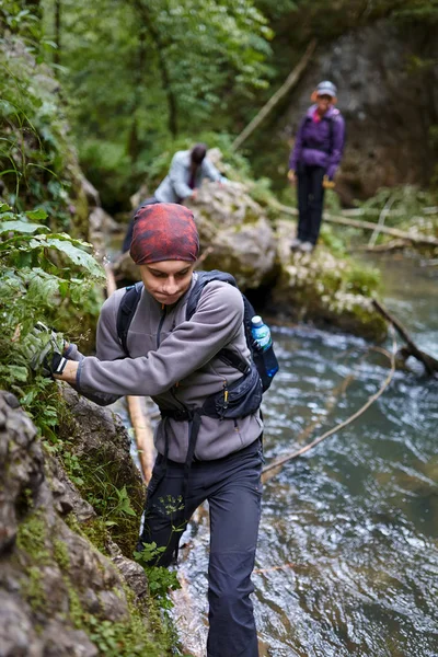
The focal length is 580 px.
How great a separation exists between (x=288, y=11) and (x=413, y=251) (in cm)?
1004

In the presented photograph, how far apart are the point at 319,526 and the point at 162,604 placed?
2.10 m

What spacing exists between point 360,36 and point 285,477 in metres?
18.0

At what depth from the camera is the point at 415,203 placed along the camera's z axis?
16.4 metres

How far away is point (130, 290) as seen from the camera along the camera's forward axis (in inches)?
109

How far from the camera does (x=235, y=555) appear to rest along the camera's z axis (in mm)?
2521

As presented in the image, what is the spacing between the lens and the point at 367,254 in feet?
46.9

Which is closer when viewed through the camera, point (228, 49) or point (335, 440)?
point (335, 440)

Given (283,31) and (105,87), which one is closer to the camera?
(105,87)

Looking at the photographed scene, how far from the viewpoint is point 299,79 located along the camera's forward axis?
19.5 metres

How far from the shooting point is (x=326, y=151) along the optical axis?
29.9 ft

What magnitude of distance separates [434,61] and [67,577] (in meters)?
19.1

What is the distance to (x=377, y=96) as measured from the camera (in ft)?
61.5

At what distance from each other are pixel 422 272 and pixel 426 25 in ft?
34.2

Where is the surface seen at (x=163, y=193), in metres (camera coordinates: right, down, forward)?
(-0.77, -1.88, 8.03)

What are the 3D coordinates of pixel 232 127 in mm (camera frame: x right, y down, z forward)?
(456, -6701, 19219)

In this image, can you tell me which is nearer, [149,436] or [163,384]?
[163,384]

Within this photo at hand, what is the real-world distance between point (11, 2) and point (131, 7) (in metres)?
10.6

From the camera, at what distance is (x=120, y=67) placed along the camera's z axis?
16.4m

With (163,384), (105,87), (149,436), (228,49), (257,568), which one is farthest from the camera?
(105,87)

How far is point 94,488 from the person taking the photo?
2.93 meters

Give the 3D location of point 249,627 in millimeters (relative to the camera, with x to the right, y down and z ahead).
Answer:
(129, 1285, 2473)

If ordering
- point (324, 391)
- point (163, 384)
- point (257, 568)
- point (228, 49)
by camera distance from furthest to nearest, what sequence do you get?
point (228, 49)
point (324, 391)
point (257, 568)
point (163, 384)
